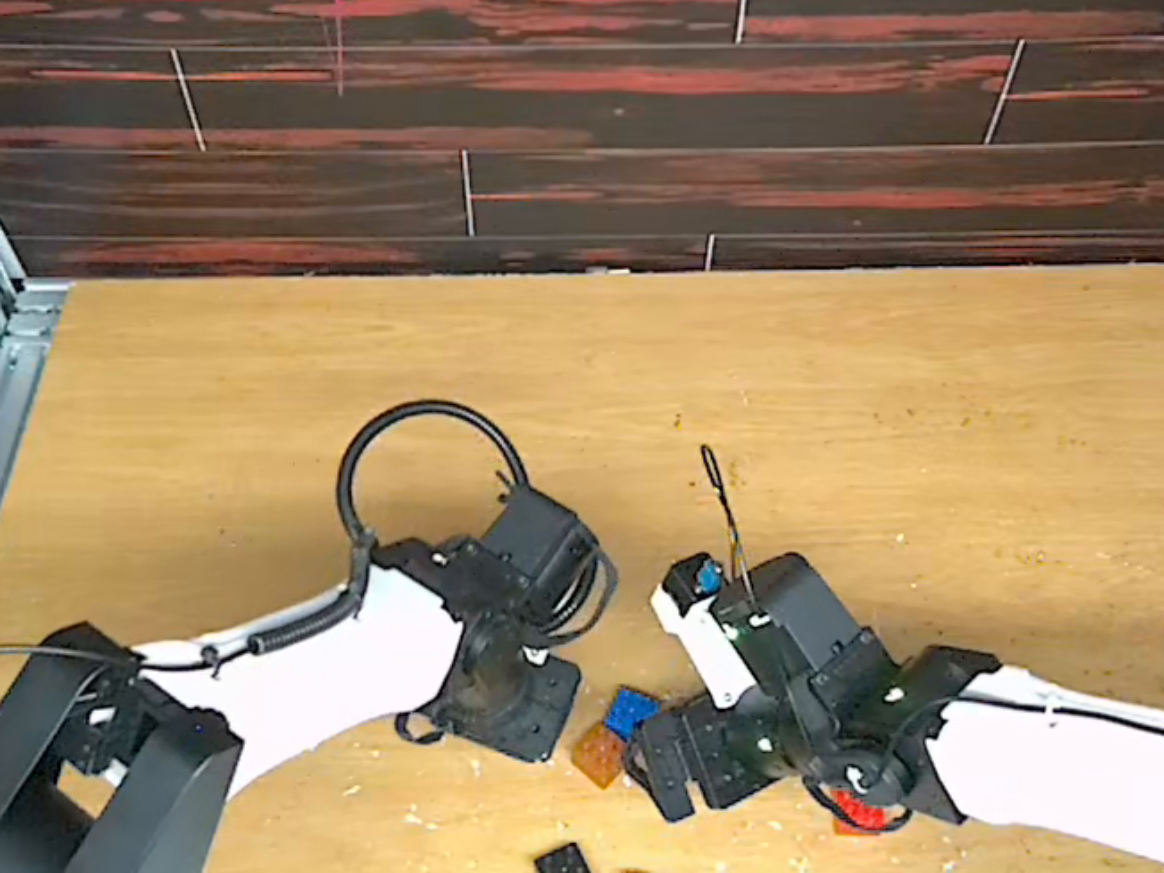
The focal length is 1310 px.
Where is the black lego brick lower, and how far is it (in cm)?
(561, 872), 87.1 cm
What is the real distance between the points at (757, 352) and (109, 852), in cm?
82.4
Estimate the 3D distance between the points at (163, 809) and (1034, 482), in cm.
83.5
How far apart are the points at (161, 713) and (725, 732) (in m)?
0.392
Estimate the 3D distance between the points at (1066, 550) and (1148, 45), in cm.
41.0
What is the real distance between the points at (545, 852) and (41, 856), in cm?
46.2
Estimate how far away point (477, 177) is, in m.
1.160
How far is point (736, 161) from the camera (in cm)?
114.4
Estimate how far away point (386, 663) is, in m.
0.662
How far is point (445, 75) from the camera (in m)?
1.064
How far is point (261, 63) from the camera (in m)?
1.054
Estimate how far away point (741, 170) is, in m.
1.154
